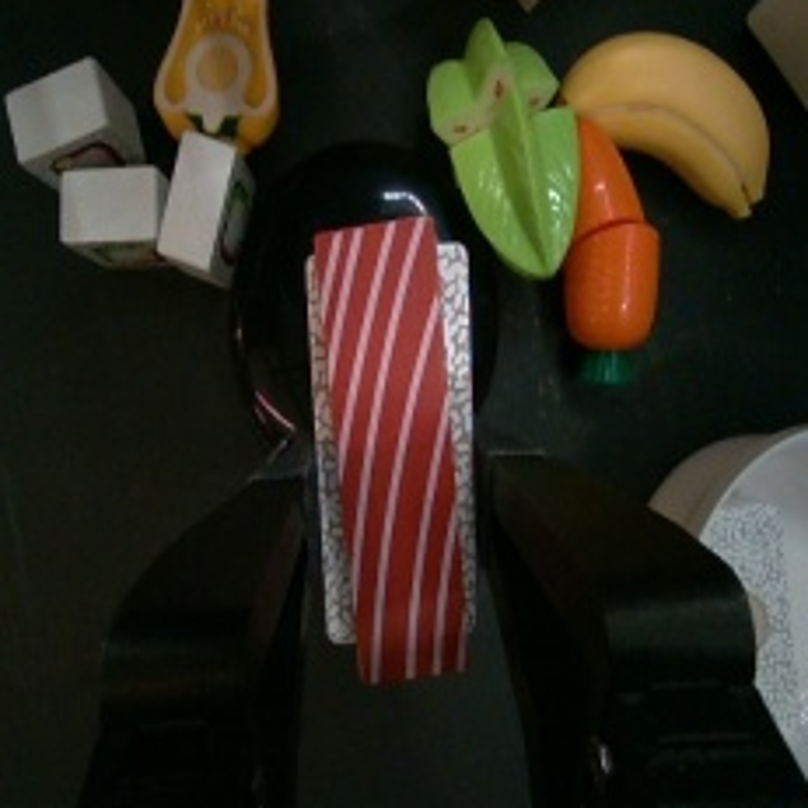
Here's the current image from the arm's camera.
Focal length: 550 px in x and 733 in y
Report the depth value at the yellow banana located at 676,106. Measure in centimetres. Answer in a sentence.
The camera sees the yellow banana located at 676,106 at a depth of 21.9 cm.
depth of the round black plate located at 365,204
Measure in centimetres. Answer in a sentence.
The camera is separated from the round black plate located at 365,204 by 23.0 cm.
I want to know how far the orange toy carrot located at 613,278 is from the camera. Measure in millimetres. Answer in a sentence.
The orange toy carrot located at 613,278 appears at a camera distance of 209 mm.
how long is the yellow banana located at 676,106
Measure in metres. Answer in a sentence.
The estimate for the length of the yellow banana located at 676,106 is 0.082 m.
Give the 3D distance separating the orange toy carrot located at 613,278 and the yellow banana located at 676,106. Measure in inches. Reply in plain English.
Straight-line distance, the orange toy carrot located at 613,278 to the yellow banana located at 676,106: 2.4 in.
